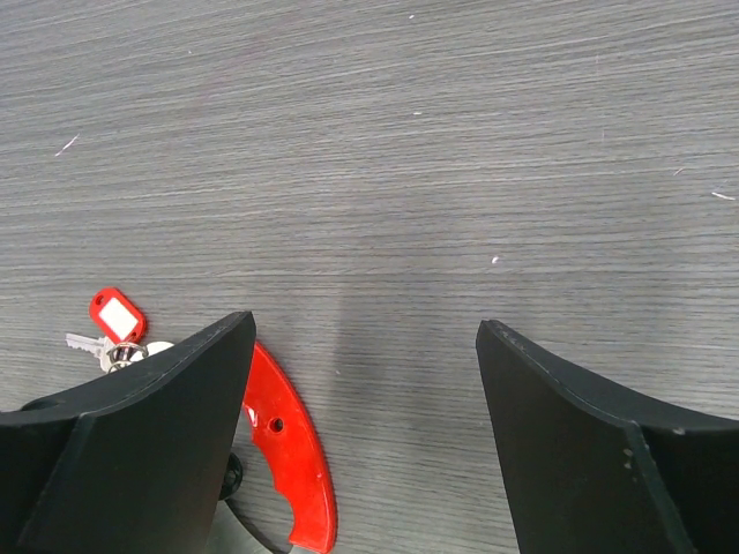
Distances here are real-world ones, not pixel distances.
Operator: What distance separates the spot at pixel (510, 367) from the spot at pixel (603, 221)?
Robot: As the crow flies, the spot at pixel (510, 367) to the spot at pixel (603, 221) is 11.4 cm.
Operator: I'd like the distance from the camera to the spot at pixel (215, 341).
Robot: From where the picture was taken, the spot at pixel (215, 341) is about 12.0 cm away.
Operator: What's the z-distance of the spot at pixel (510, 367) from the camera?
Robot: In this image, the depth of the spot at pixel (510, 367) is roughly 11.7 cm.
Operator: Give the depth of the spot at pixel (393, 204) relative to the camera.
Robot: Relative to the camera, the spot at pixel (393, 204) sits at a depth of 23.0 cm.
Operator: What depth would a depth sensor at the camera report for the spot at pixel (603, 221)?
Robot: The spot at pixel (603, 221) appears at a camera distance of 19.8 cm.
